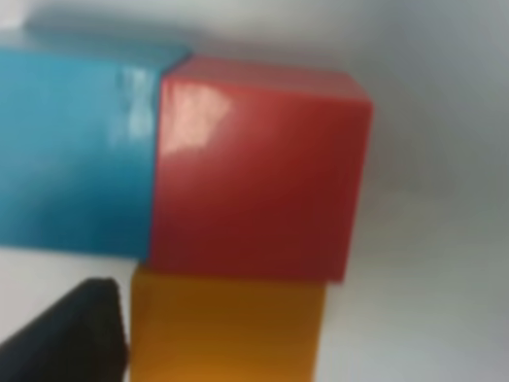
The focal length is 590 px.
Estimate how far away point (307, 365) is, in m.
0.130
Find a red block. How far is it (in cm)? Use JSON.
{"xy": [257, 169], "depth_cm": 11.8}
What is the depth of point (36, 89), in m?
0.113
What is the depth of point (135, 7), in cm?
14.6
